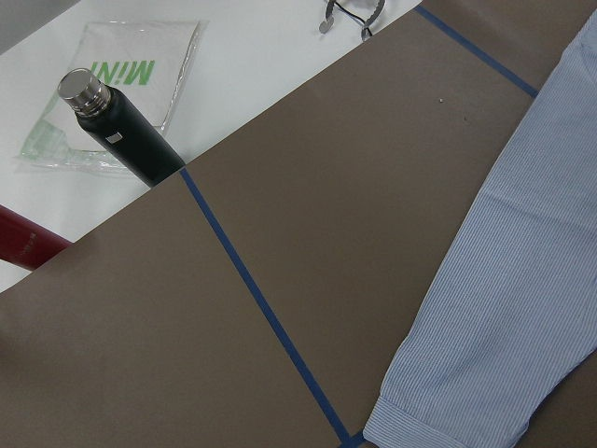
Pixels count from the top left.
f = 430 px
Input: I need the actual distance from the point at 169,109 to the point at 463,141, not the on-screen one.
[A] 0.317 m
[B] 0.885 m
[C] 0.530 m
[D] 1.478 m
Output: C
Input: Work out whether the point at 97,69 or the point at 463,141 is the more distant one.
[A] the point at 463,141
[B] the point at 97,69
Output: B
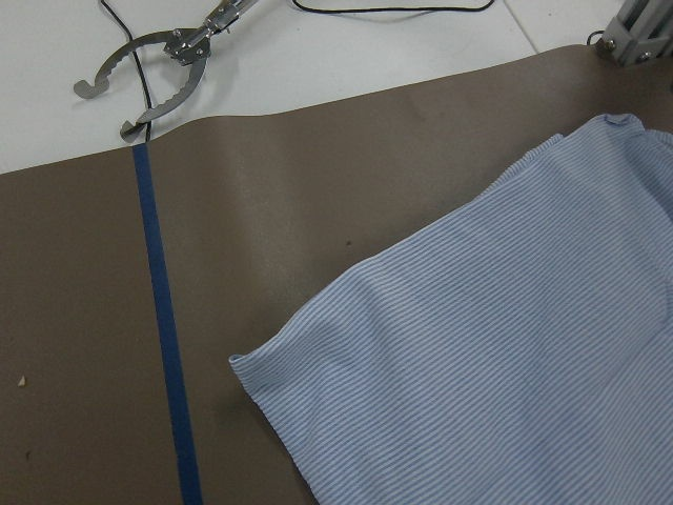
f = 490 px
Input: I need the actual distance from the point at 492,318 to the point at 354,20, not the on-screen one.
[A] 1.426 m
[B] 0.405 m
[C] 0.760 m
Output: B
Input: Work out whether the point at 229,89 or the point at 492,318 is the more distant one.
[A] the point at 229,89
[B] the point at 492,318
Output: A
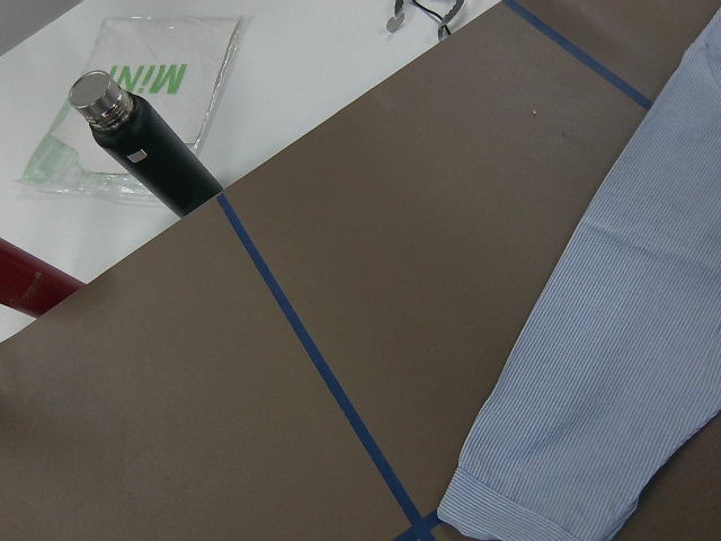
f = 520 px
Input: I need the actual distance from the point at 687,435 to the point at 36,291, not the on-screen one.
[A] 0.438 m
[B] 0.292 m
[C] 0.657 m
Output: C
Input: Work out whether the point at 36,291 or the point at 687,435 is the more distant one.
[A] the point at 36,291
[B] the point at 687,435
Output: A
